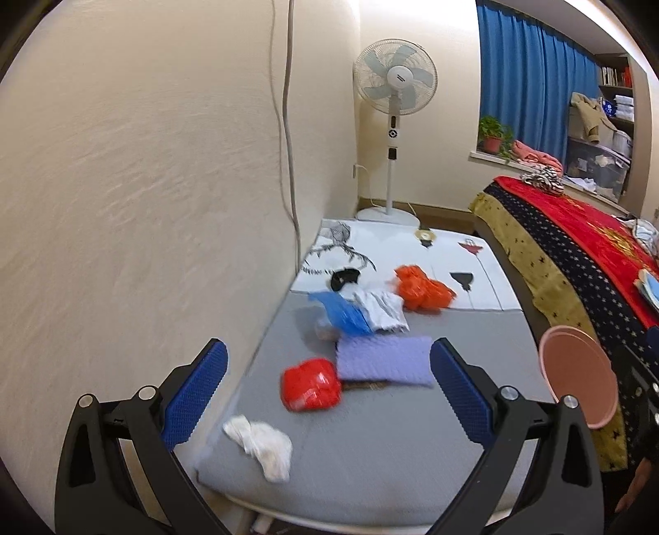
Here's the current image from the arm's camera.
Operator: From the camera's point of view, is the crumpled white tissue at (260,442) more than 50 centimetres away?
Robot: no
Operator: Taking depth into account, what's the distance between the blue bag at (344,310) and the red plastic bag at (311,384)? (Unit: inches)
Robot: 4.4
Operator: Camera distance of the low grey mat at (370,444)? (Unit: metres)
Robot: 0.238
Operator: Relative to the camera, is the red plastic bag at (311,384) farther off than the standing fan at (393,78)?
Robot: no
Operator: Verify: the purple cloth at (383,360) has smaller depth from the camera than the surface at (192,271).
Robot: no
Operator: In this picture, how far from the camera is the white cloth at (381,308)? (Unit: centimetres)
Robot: 39.5
